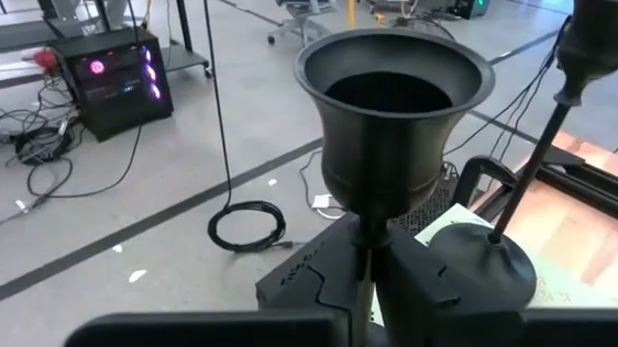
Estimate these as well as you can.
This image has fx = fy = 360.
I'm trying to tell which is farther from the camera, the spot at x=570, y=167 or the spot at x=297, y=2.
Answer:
the spot at x=297, y=2
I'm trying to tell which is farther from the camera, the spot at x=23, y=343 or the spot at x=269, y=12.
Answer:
the spot at x=269, y=12
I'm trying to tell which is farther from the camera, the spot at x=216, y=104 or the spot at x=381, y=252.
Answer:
the spot at x=216, y=104
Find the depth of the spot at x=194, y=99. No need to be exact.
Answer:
238 cm
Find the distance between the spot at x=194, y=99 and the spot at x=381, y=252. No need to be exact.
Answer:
247 cm
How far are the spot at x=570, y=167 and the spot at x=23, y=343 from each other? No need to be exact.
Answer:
155 cm
